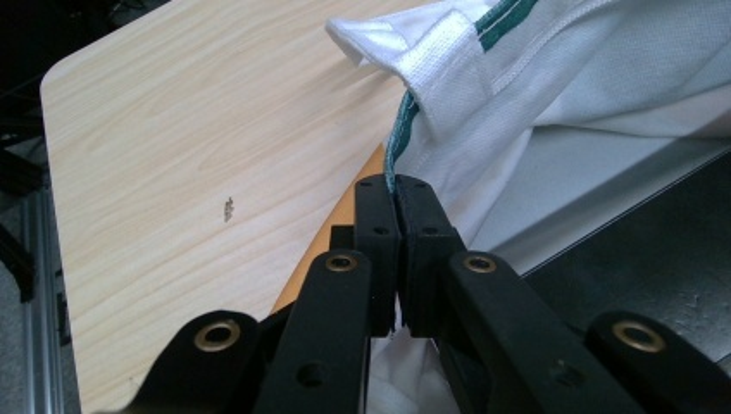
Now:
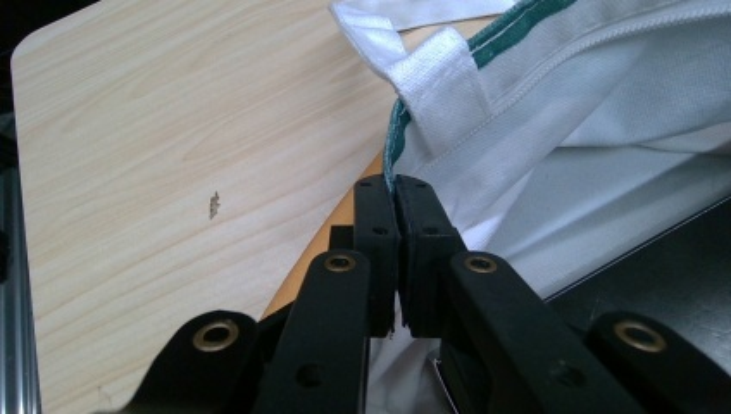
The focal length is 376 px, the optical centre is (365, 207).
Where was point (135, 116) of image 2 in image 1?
[154, 132]
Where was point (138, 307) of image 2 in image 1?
[163, 305]
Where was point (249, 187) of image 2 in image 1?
[260, 191]
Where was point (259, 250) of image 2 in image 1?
[271, 248]
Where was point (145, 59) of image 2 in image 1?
[161, 79]
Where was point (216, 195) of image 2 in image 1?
[230, 200]
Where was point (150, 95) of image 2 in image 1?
[167, 112]
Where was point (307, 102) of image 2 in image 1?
[311, 110]
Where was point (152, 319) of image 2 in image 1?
[176, 315]
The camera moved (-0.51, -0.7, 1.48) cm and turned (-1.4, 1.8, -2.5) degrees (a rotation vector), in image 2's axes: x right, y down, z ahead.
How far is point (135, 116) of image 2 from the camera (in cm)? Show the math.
In image 1: (154, 132)
Lens distortion: small
Without the rotation = (154, 132) rotated by (1.4, -1.8, 2.5) degrees = (141, 111)
Disparity in x = 141 - 135 = 6 px, too small to triangulate
Depth by eye ≈ 24.3 cm
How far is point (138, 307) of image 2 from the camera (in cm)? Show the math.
In image 1: (163, 305)
Lens distortion: small
Without the rotation = (163, 305) rotated by (1.4, -1.8, 2.5) degrees = (145, 288)
Disparity in y = 288 - 307 = -19 px
Pixels from centre = 288 - 207 = 81 px
Depth = (focal length × move down - pixels from centre × move ahead) / disparity = (376 × (-0.7) - 81 × 1.48) / (-19) = (-263.2 - 119.88) / (-19) = -383.08 / (-19) = 20.2 cm
